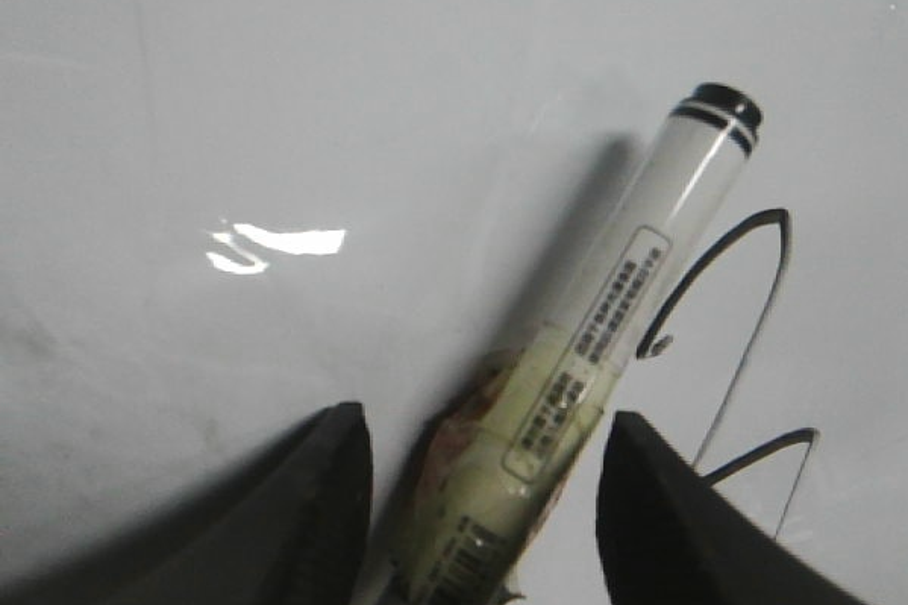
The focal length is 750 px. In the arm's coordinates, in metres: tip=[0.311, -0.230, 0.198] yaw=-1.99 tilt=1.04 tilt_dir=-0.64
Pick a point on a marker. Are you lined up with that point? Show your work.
Marker: at (500, 460)
Where the gripper would land if it went straight down: (483, 464)
Error right in the picture ≈ -0.001 m
Error up in the picture ≈ -0.003 m
Picture right, in the arm's axes = (cos(yaw), sin(yaw)) = (cos(-1.99), sin(-1.99)) = (-0.407, -0.913)
Picture up, in the arm's axes = (-sin(yaw), cos(yaw)) = (0.913, -0.407)
Move = error right × picture right + error up × picture up = -0.001 × (-0.407, -0.913) + (-0.003) × (0.913, -0.407) = (-0.002, 0.002) m
Goal = tip + move = (0.311, -0.230) + (-0.002, 0.002) = (0.309, -0.228) m
Length of the move = √((-0.002)² + 0.002²) = 0.003 m
Lined up (within 0.02 m)? 0.003 < 0.02, so yes
